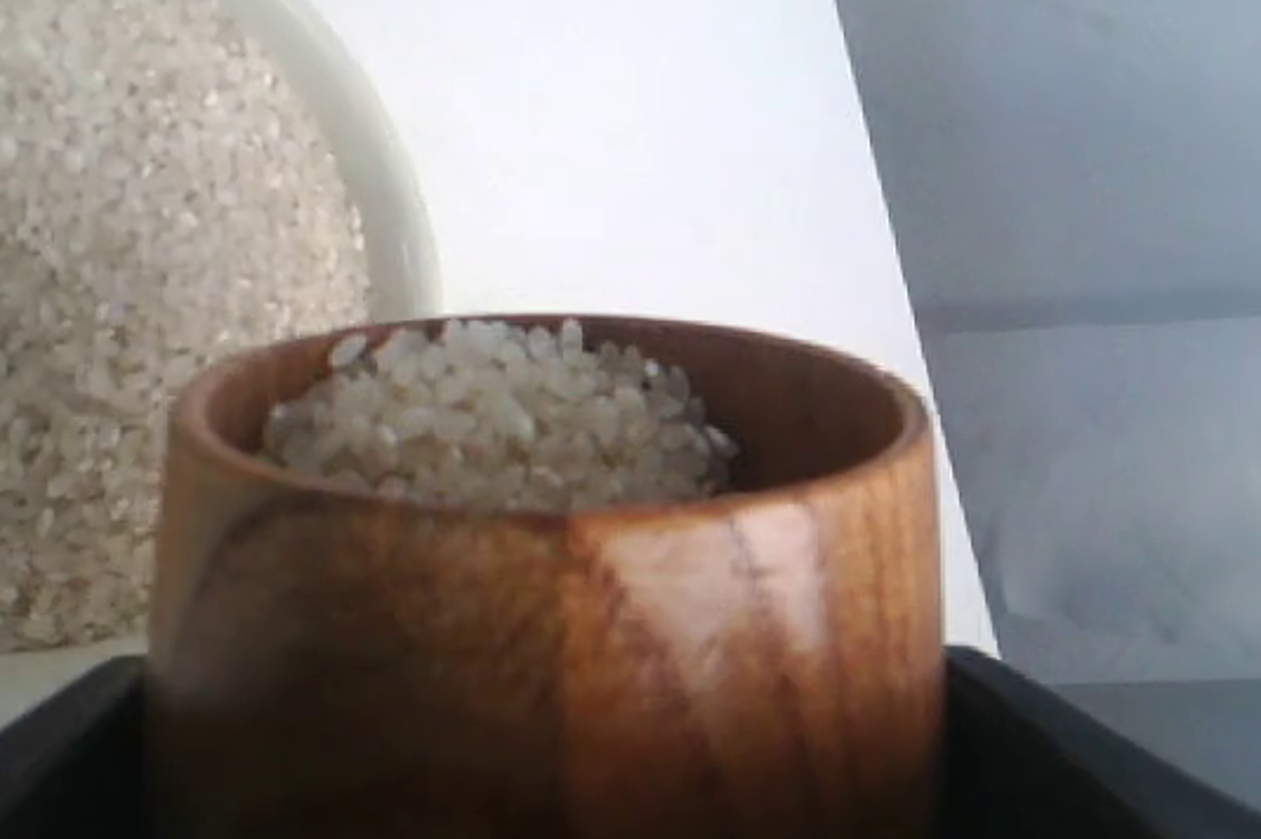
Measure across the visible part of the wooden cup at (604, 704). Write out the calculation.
Physical span ≈ 6.5 cm
Edges: (149, 704), (939, 704)
Span in the image = 939 - 149 = 790 px
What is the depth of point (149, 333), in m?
0.184
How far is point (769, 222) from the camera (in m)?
0.350
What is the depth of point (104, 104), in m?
0.180
